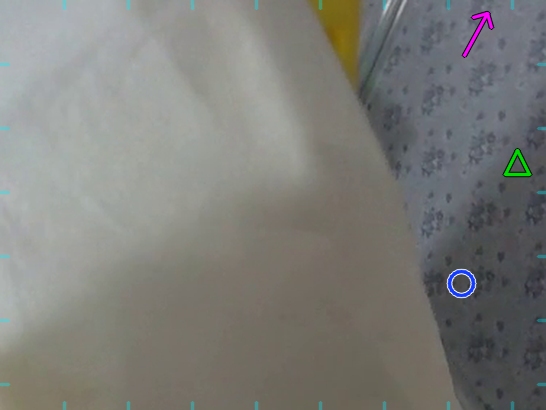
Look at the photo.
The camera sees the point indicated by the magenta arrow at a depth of 74.3cm.
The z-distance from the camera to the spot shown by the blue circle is 76.8cm.
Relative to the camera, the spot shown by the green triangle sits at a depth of 69.8cm.
